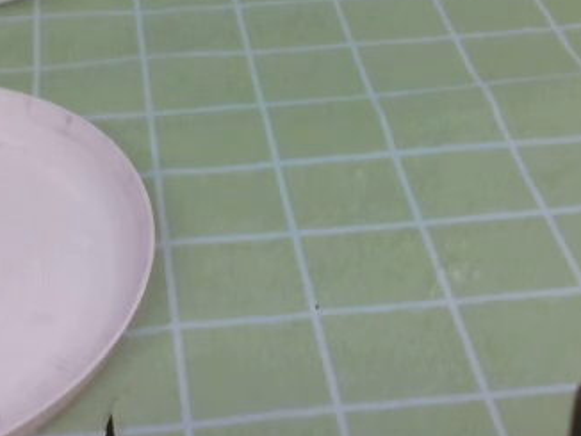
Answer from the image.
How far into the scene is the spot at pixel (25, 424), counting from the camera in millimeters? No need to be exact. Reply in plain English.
The spot at pixel (25, 424) sits about 331 millimetres away.

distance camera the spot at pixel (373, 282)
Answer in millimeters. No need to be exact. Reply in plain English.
It's roughly 390 millimetres from the lens.

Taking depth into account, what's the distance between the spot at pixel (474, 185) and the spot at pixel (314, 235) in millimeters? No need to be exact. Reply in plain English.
My estimate is 70 millimetres.

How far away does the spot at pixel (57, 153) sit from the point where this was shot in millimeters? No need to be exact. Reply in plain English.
Roughly 426 millimetres.

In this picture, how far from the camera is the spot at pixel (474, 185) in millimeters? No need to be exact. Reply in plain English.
That's 430 millimetres.

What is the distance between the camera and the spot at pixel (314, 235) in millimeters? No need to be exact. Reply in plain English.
It's roughly 406 millimetres from the lens.

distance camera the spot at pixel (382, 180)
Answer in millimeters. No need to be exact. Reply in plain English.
429 millimetres, roughly.

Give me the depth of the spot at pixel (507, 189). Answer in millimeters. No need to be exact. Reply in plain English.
Maybe 429 millimetres.

